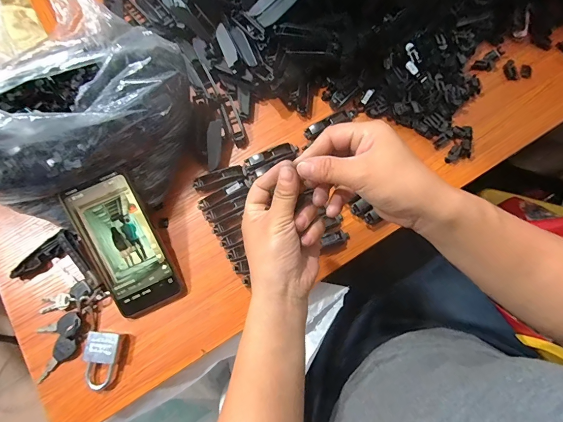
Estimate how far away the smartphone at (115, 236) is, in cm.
39.2
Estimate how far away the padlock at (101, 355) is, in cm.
38.3
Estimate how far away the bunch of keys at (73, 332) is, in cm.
39.5
